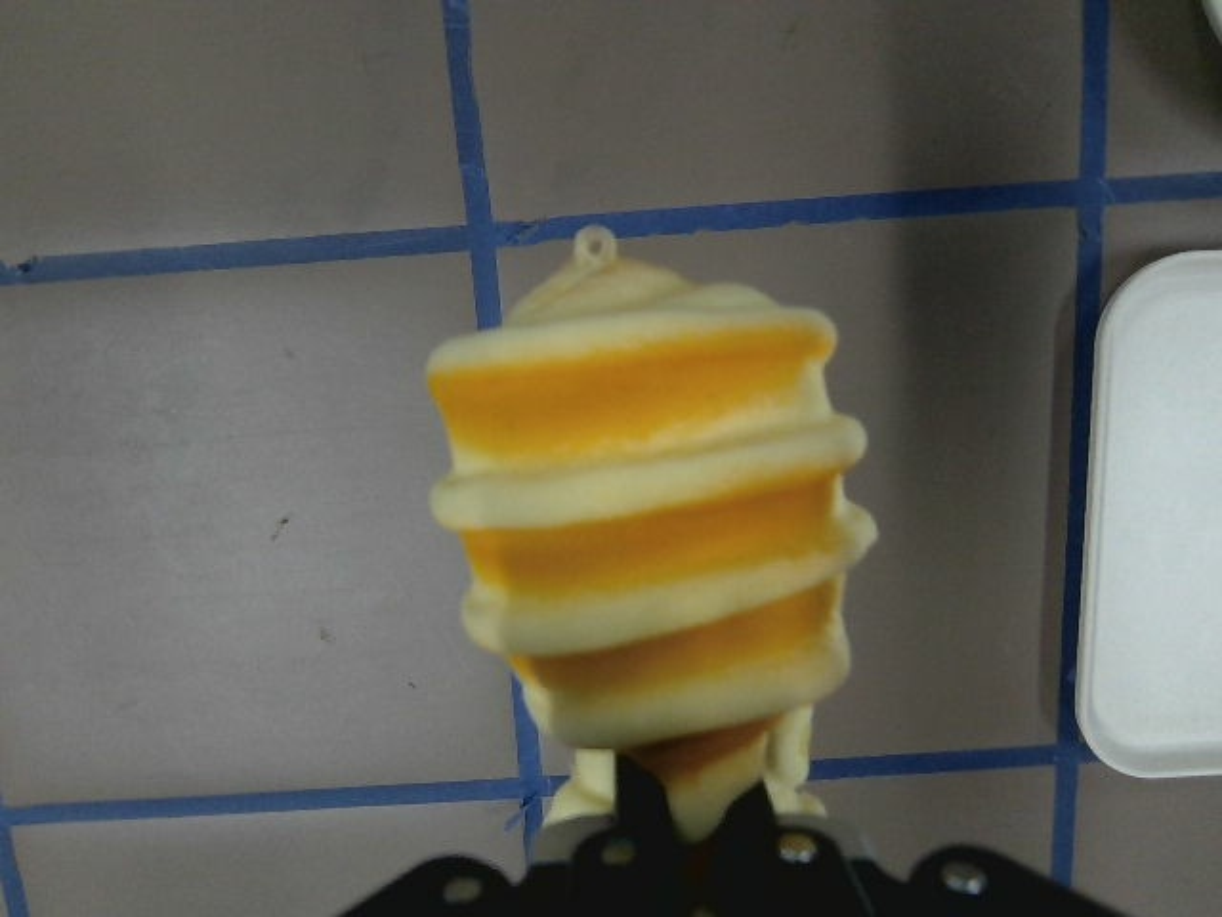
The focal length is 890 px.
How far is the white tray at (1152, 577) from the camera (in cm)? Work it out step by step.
Actual size ≈ 22.0 cm
Opposite edges: (1149, 266), (1149, 776)
Apparent size = 776 - 266 = 510 px
Distance from the camera = focal length * actual size / apparent size = 890 * 22.0 / 510 = 38.4 cm
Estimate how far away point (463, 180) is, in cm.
34.4
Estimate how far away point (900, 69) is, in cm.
33.5
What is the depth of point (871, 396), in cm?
36.1
